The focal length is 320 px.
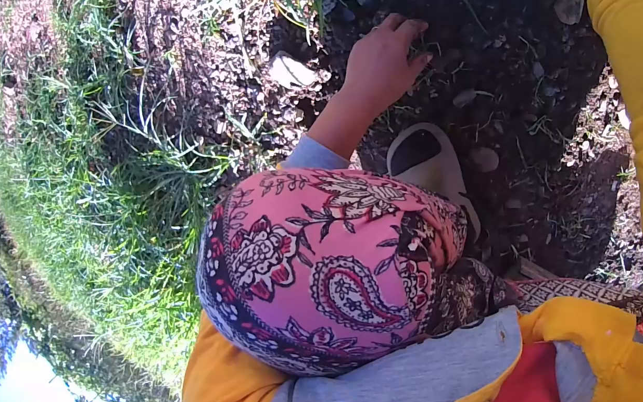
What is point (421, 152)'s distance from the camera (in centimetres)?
44.5

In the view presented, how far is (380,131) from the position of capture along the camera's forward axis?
47.9 cm

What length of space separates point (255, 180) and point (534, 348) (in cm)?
20.4

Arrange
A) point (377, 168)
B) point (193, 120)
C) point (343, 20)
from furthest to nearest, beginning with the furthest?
1. point (193, 120)
2. point (377, 168)
3. point (343, 20)

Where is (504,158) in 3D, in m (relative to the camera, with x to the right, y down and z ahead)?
(0.288, -0.065, 0.445)

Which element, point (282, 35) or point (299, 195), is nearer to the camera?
point (299, 195)

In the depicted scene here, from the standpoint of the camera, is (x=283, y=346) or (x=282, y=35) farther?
(x=282, y=35)

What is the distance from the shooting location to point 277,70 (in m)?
0.459

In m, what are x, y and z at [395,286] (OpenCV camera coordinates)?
(0.038, 0.047, 0.166)

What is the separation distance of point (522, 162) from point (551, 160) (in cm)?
5.2

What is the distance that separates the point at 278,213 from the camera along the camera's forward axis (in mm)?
168

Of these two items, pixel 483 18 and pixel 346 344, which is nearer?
pixel 346 344

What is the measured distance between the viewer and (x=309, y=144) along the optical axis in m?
0.331

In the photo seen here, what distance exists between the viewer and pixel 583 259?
501mm

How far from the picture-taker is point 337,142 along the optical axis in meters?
0.345

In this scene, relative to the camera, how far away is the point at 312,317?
0.154 metres

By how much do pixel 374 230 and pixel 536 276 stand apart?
1.686 ft

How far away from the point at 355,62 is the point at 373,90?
0.152 feet

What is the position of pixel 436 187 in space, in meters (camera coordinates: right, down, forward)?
(0.169, -0.018, 0.452)

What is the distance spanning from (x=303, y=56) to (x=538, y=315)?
458 millimetres

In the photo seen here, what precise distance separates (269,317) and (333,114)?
0.243m

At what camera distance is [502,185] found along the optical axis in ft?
1.553

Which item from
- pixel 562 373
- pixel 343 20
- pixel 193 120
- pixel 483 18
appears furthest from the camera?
pixel 193 120
